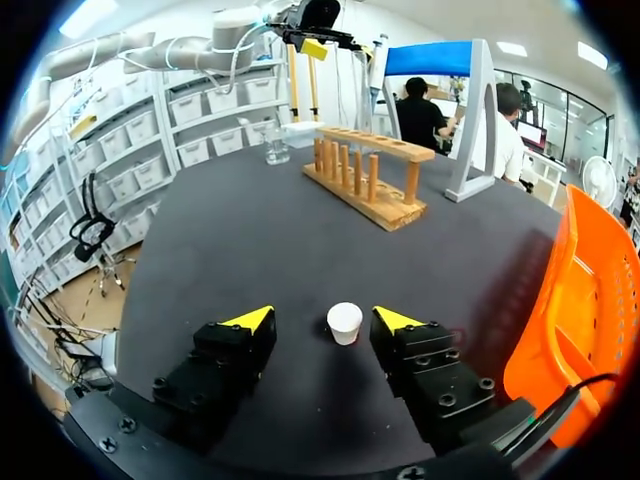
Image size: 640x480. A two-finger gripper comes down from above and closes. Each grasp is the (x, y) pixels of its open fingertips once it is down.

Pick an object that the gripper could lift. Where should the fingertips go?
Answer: [[313, 331], [376, 329]]

